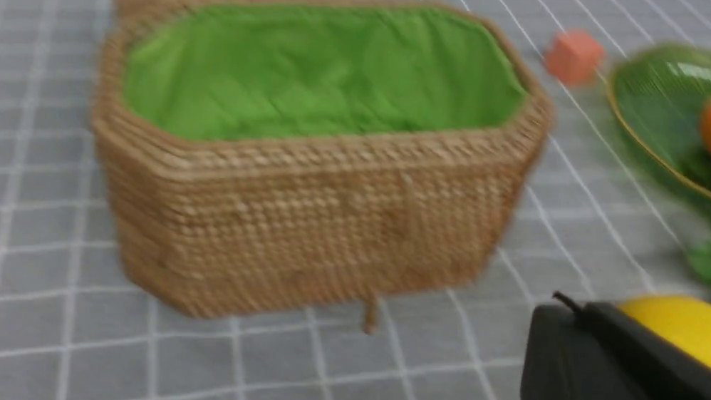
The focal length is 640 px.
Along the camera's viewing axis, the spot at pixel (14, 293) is 38.5 cm out.
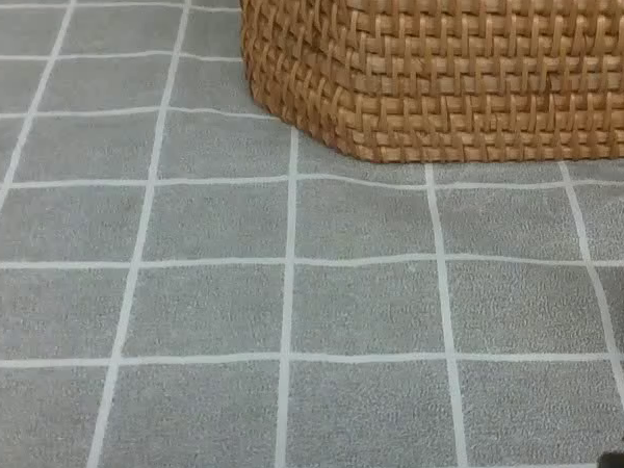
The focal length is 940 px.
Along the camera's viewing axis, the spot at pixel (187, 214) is 31.4 cm out.
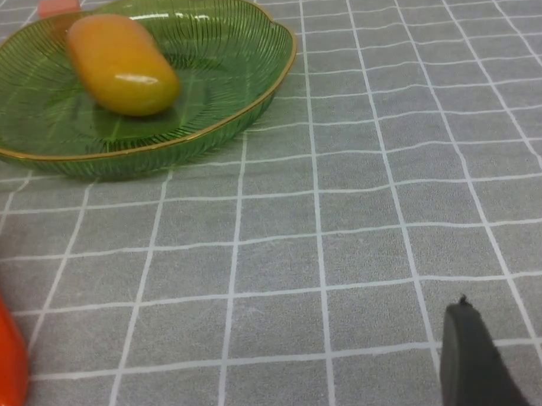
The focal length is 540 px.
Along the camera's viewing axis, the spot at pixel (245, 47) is 46.1 cm out.
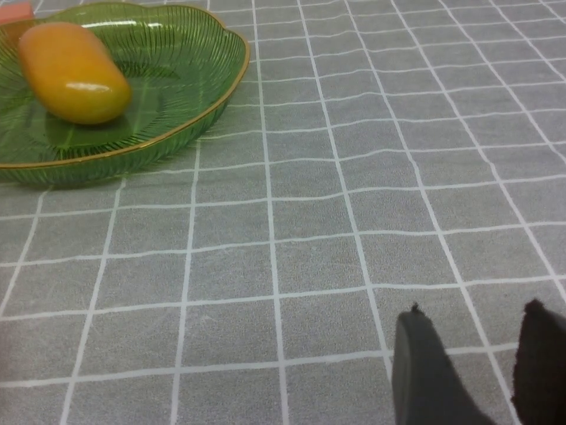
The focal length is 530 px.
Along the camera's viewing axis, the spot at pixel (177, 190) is 35.0 cm out.
